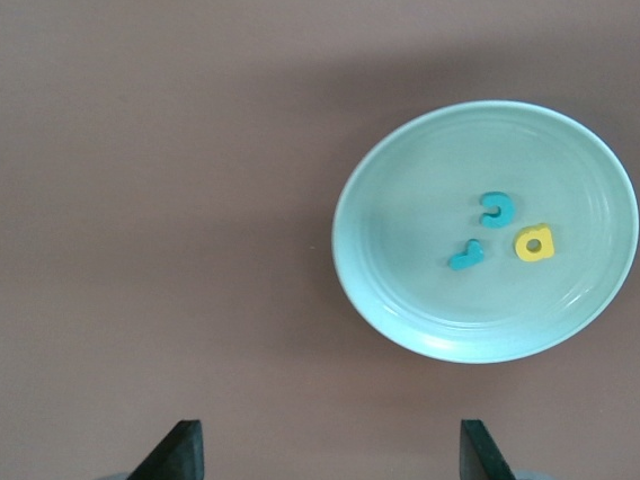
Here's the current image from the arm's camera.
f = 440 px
remaining end effector advance to the plate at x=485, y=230 (centimetres) ... 15
required lateral move for the plate ... right
Vertical TCP aim correction toward the plate (wrist cam) ... up
